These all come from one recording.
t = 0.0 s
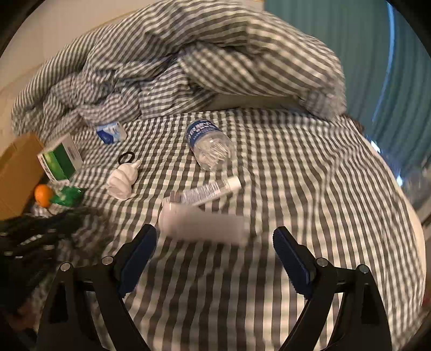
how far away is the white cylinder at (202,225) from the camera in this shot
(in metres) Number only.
0.175
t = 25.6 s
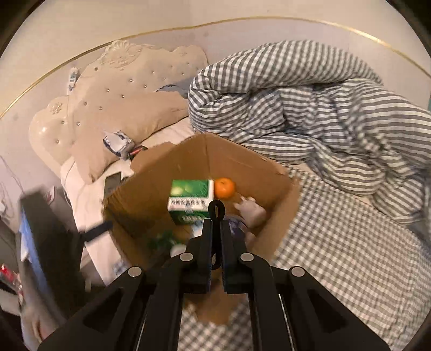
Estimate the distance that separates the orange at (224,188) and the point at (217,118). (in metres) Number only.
0.188
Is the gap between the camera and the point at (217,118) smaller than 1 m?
yes
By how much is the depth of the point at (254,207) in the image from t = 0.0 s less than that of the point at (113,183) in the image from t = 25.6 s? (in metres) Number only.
0.306
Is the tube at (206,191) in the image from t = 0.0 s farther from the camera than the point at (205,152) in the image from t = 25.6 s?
no
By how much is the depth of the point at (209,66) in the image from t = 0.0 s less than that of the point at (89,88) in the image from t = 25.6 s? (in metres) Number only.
0.439
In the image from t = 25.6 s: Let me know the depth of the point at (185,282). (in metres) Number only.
0.064
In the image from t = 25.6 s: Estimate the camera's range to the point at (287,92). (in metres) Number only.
0.379
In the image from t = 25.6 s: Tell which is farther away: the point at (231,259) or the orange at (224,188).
orange at (224,188)
